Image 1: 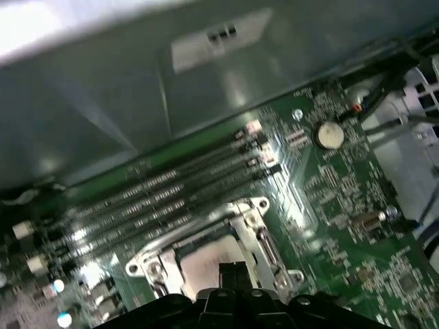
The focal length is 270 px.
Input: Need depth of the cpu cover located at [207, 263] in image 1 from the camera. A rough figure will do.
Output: 0.17 m.
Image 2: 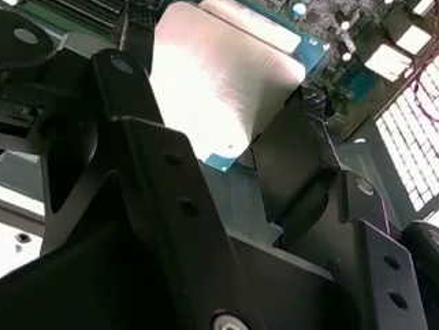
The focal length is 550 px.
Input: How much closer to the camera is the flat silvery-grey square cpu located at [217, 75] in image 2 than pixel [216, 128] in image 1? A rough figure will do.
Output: 0.04 m.
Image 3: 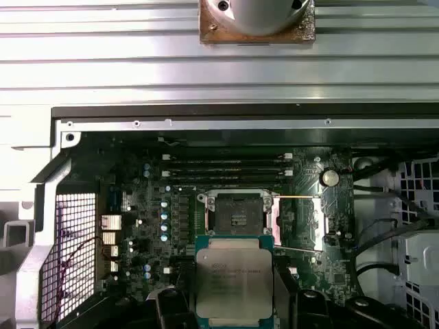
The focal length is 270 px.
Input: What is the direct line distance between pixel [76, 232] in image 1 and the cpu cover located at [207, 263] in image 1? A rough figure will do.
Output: 0.08 m.
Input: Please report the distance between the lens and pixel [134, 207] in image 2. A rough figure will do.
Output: 0.08 m.
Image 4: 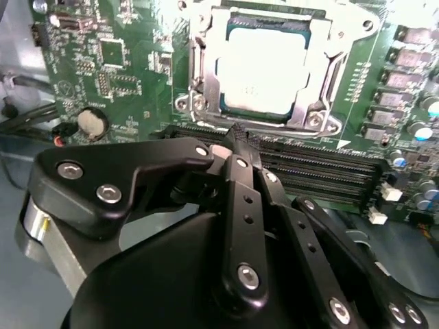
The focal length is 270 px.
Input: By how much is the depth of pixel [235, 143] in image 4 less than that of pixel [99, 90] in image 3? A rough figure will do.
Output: 0.23 m.
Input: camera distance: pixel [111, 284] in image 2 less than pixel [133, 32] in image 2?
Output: Yes.
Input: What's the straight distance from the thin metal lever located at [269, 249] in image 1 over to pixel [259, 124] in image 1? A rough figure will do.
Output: 0.08 m.
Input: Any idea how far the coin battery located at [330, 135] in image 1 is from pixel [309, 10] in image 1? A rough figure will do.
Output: 0.12 m.
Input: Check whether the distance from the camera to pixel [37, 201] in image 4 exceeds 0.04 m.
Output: Yes.
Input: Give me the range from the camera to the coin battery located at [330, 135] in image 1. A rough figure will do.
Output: 0.19 m.
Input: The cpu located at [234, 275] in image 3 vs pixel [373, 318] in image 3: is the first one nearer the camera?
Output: No.
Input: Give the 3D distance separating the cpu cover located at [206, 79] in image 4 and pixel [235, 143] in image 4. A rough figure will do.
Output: 0.04 m.
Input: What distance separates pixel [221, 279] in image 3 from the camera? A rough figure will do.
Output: 0.15 m.
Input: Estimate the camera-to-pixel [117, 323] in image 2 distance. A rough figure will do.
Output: 0.07 m.
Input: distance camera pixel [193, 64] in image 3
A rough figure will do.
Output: 0.37 m.
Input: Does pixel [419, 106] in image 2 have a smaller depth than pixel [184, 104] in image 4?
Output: No.
